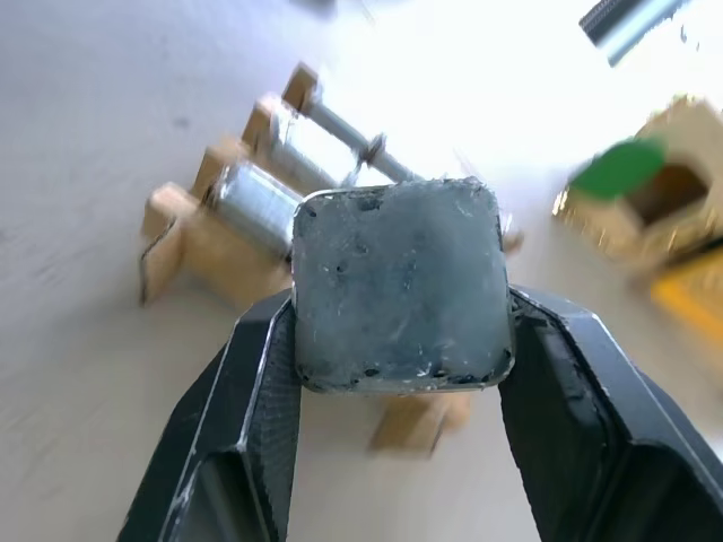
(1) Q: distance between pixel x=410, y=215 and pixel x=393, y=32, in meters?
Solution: 0.373 meters
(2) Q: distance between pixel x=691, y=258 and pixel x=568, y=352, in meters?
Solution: 0.373 meters
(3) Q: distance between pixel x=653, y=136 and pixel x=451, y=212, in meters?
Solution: 0.335 meters
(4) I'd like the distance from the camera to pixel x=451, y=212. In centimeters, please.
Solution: 8.7 centimeters
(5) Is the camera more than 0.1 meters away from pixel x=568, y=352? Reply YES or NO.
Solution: NO
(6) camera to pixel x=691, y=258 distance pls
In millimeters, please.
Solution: 357 millimeters
